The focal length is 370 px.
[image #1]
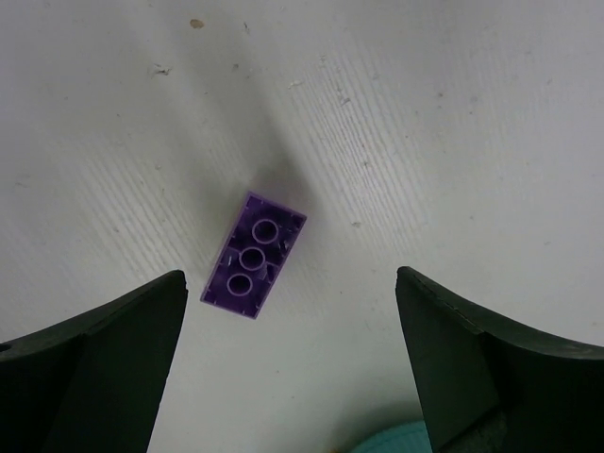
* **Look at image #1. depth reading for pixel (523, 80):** 200 mm
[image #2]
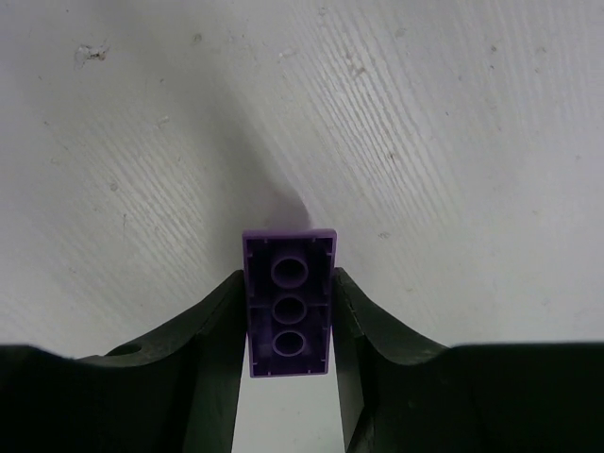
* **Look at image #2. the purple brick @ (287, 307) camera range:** 139 mm
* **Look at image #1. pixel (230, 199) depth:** 200 mm
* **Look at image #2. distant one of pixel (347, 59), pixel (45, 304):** Pixel (45, 304)
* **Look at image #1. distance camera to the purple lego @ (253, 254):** 191 mm
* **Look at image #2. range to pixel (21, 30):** 117 mm
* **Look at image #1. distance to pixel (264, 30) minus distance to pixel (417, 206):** -42 mm
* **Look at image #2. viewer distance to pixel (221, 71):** 129 mm
